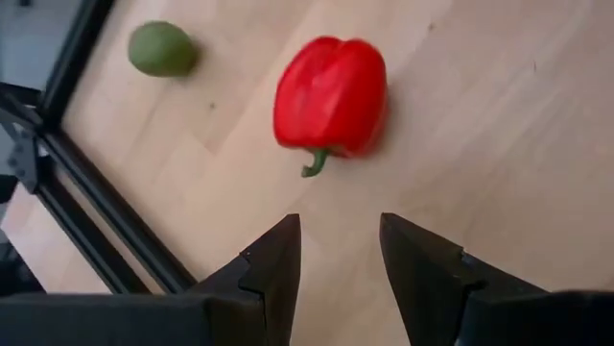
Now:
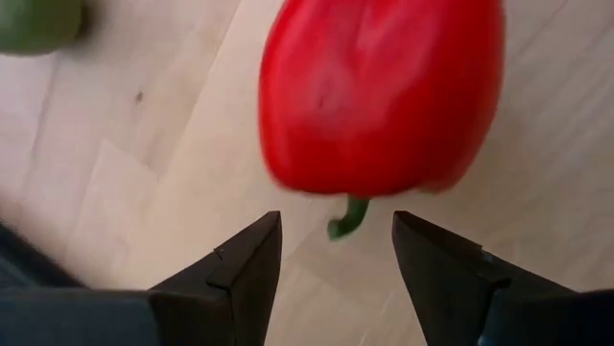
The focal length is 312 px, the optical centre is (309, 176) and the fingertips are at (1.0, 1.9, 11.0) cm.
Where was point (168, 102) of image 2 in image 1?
[228, 110]
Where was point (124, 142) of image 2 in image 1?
[197, 132]
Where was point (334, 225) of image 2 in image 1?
[305, 170]
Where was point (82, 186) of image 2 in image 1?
[164, 159]
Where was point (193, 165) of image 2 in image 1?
[236, 148]
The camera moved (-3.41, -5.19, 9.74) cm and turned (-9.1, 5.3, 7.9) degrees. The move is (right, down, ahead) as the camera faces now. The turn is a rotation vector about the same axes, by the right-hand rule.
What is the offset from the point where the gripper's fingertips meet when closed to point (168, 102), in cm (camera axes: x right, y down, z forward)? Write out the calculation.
In image 1: (228, 110)
Lens distortion: small
Without the rotation = (228, 110) rotated by (9.1, -5.3, -7.9) degrees = (179, 68)
Disparity in y = 68 - 102 = -34 px
Pixels from centre = 68 - 176 = -108 px
Depth = (focal length · move down - pixels from centre · move ahead) / disparity = (312 · (-5.19) - (-108) · 9.74) / (-34) = (-1619.28 - (-1051.92)) / (-34) = -567.36 / (-34) = 16.7 cm
Right of the camera = (x - centre x) · depth / focal length = (168 - 309) · 16.7 / 312 = -7.5 cm
Down from the camera = (y - centre y) · depth / focal length = (102 - 176) · 16.7 / 312 = -4.0 cm
Offset = (right, down, depth) - fingertips = (-7.5, -4.0, 16.7) - (1.0, 1.9, 11.0) = (-8.5, -5.9, 5.7) cm
Would closing now pinch that exact spot? no
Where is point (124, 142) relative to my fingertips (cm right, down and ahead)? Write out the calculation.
In image 1: (197, 132)
Lens distortion: small
Without the rotation = (197, 132) rotated by (9.1, -5.3, -7.9) degrees = (150, 96)
Disparity in y = 96 - 142 = -46 px
Pixels from centre = 96 - 176 = -80 px
Depth = (focal length · move down - pixels from centre · move ahead) / disparity = (312 · (-5.19) - (-80) · 9.74) / (-46) = (-1619.28 - (-779.2)) / (-46) = -840.08 / (-46) = 18.3 cm
Right of the camera = (x - centre x) · depth / focal length = (124 - 309) · 18.3 / 312 = -10.9 cm
Down from the camera = (y - centre y) · depth / focal length = (142 - 176) · 18.3 / 312 = -2.0 cm
Offset = (right, down, depth) - fingertips = (-10.9, -2.0, 18.3) - (1.0, 1.9, 11.0) = (-11.9, -3.9, 7.3) cm
Would closing now pinch that exact spot? no
